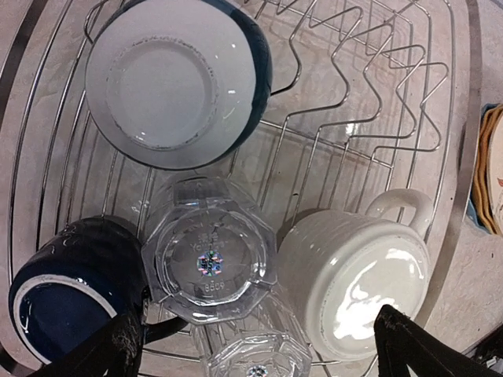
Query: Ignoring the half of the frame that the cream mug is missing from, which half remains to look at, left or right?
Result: right
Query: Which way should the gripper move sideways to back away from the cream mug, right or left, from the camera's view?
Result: left
